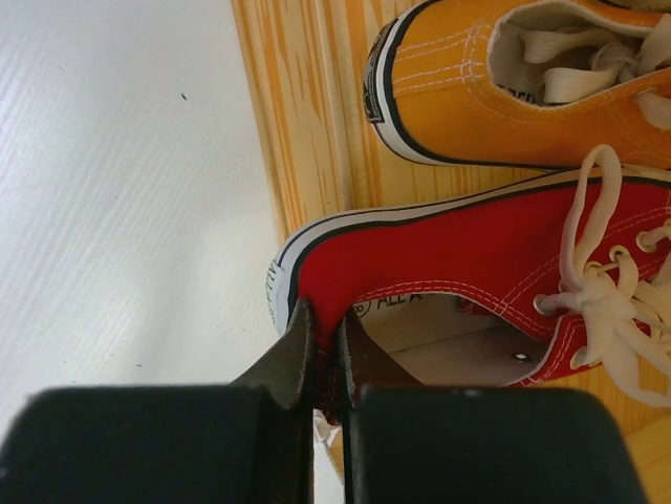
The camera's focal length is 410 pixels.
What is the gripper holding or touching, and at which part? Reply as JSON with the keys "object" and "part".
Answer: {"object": "red shoe", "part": "heel"}
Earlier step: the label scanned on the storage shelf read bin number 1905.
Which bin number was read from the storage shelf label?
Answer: The shelf label read bin number 1905.
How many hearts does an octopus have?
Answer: An octopus has three hearts.
The point at (374, 362) or the red shoe seen at (472, 252), farther from camera?
Answer: The red shoe seen at (472, 252) is more distant.
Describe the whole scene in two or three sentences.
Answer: A red canvas shoe and an orange canvas shoe lie side by side on a light wooden surface, both with pale laces. A dark gripper reaches in from the bottom and has its fingers at the heel of the red shoe. A plain white surface fills the left side of the view.
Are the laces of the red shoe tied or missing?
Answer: Tied in a bow
